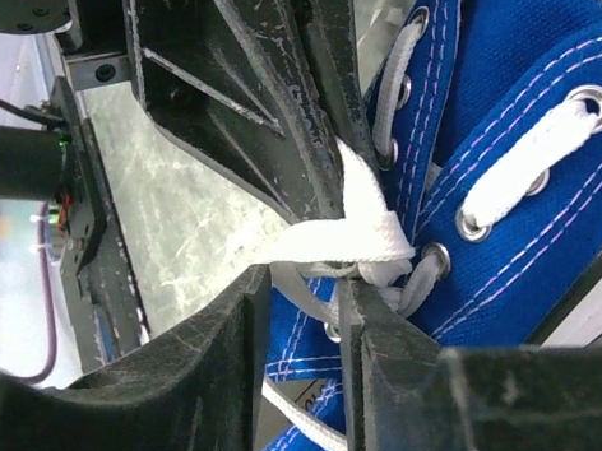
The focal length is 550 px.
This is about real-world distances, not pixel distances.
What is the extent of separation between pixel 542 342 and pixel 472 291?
22 mm

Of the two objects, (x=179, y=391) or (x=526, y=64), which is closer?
(x=179, y=391)

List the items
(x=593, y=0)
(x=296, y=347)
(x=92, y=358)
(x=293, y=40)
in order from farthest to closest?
(x=92, y=358), (x=296, y=347), (x=293, y=40), (x=593, y=0)

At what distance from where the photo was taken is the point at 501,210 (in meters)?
0.11

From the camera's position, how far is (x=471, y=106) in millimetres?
125

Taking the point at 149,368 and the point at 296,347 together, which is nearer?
the point at 149,368

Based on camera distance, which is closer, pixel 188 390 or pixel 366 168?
pixel 188 390

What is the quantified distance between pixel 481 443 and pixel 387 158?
0.360 ft

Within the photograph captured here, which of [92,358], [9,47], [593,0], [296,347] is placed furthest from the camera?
[9,47]

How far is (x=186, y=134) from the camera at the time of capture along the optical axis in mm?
162

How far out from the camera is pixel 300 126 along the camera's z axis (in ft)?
0.41

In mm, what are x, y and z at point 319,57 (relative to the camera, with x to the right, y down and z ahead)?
(4, -39, 126)

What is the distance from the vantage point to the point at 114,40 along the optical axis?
0.537ft

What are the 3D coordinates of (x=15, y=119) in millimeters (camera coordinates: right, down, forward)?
(-261, -98, 514)

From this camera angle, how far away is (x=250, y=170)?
0.506ft

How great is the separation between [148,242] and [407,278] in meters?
0.27

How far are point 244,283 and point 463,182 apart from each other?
0.180 feet

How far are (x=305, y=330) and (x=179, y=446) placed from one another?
0.09 meters

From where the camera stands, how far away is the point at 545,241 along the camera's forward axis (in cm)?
11.3

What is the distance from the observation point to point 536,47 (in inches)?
4.46

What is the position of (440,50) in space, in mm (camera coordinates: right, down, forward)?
(33, -41, 126)

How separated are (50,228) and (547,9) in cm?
53.2

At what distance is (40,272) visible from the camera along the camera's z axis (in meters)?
0.56
